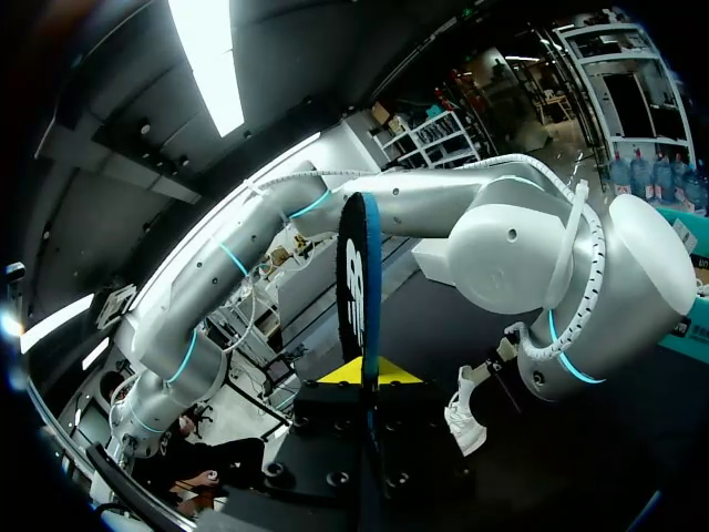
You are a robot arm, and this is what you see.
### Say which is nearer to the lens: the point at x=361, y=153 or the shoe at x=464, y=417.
the shoe at x=464, y=417

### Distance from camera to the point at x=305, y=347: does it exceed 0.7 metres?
yep

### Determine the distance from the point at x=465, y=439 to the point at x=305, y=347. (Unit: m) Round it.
around 1.1 metres

